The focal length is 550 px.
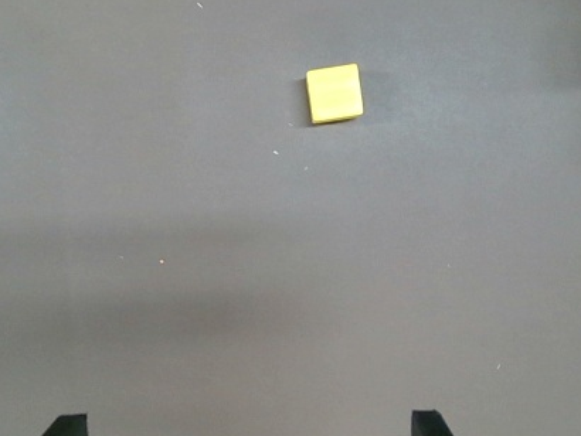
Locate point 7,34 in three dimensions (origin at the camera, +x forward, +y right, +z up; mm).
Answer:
(578, -300, 195)

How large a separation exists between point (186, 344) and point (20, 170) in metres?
0.264

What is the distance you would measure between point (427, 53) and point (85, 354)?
50.0 centimetres

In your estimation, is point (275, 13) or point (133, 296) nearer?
point (275, 13)

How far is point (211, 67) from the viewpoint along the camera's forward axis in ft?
1.899

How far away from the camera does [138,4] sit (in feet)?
1.877

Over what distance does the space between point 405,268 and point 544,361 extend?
0.621 feet

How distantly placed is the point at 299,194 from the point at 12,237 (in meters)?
0.323

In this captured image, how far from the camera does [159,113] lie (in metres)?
0.585

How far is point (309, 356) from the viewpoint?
613 mm

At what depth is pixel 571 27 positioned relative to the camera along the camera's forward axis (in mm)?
565

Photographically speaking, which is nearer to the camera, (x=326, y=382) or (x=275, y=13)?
(x=275, y=13)

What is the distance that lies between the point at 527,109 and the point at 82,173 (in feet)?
1.574

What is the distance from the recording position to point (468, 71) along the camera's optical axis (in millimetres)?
573

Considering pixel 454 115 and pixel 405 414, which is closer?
pixel 454 115

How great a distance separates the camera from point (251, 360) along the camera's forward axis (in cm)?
61.5

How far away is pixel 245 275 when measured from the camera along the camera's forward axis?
0.603m

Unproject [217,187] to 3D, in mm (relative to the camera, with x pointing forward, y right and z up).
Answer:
(593, -79, 33)

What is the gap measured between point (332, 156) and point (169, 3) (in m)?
0.234

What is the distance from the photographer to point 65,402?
0.625m

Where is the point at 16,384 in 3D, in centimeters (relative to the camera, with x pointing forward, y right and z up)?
(62.4, -31.6, -19.2)
